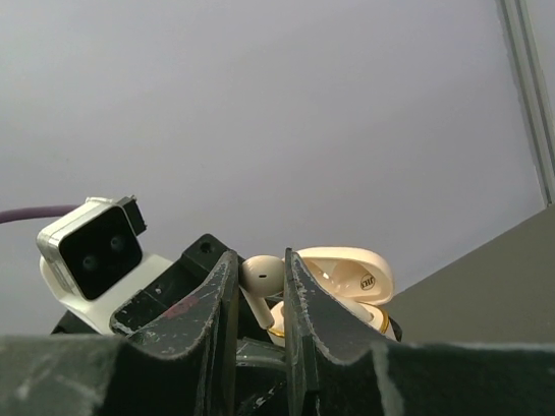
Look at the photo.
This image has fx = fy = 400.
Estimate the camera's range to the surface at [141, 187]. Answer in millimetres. I'd say 583 mm.
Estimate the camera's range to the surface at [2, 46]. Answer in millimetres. I'd say 504 mm.
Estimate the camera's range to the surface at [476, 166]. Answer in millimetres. I'd say 727 mm.
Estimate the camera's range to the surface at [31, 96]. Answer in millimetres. I'd say 523 mm.
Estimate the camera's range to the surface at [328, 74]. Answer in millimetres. I'd say 623 mm.
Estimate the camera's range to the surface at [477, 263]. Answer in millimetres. I'd say 660 mm.
